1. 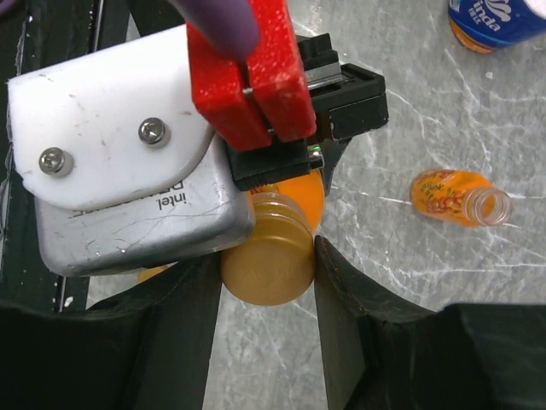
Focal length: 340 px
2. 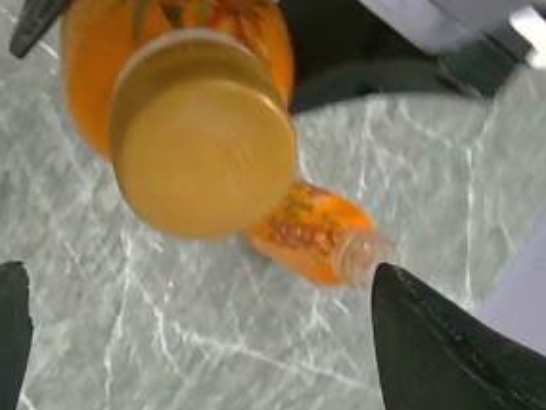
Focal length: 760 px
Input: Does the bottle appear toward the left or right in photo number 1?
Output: right
